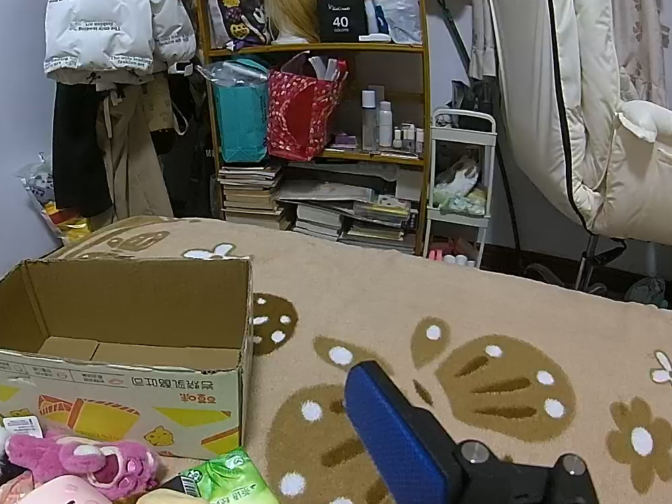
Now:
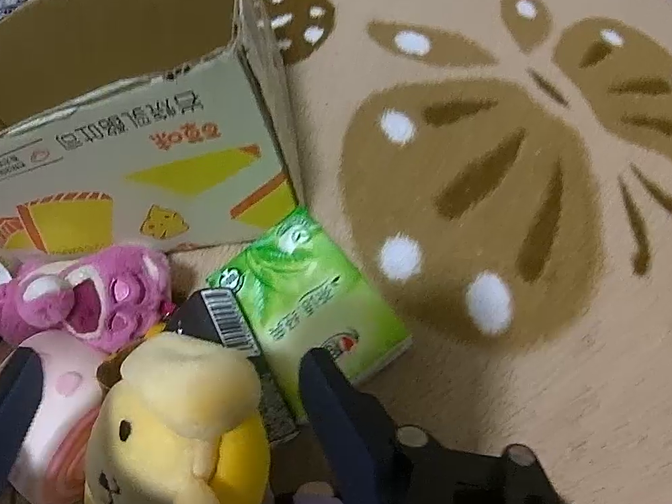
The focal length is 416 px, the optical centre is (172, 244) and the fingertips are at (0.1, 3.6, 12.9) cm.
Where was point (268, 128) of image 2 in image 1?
[239, 405]
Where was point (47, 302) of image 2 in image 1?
[92, 459]
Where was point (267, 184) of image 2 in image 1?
[227, 431]
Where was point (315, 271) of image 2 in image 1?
[242, 480]
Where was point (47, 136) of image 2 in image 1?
[127, 375]
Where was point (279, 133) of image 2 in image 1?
[243, 407]
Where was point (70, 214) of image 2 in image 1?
[109, 414]
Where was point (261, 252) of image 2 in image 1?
[214, 465]
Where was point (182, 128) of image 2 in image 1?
[198, 395]
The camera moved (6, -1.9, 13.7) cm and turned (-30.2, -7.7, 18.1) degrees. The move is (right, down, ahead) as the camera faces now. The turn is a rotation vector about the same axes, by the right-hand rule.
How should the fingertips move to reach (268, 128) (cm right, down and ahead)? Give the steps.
In image 1: (239, 405)
Lens distortion: too large to triangulate
Depth by eye ≈ 14.0 cm
Right of the camera ≈ 3.4 cm
Down from the camera ≈ -4.1 cm
From the fingertips = (right, down, depth) - fingertips = (3.4, -4.1, 14.0) - (0.1, 3.6, 12.9) = (3.3, -7.7, 1.1) cm
Between the fingers? no
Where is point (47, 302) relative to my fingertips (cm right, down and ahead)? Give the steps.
In image 1: (92, 459)
Lens distortion: significant, but it mostly cancels in the depth
With the camera's turn undone = (92, 459) rotated by (30.2, 7.7, -18.1) degrees = (184, 229)
Shift in x = 184 - 47 = 137 px
Pixels from centre = 184 - 172 = 12 px
Depth = (focal length · move right - pixels from centre · move ahead) / shift = (416 · 6 - 12 · 13.7) / 137 = (2496 - 164.4) / 137 = 2331.6 / 137 = 17.0 cm
Right of the camera ≈ -5.3 cm
Down from the camera ≈ 2.5 cm
From the fingertips = (right, down, depth) - fingertips = (-5.3, 2.5, 17.0) - (0.1, 3.6, 12.9) = (-5.4, -1.1, 4.1) cm
Between the fingers? no
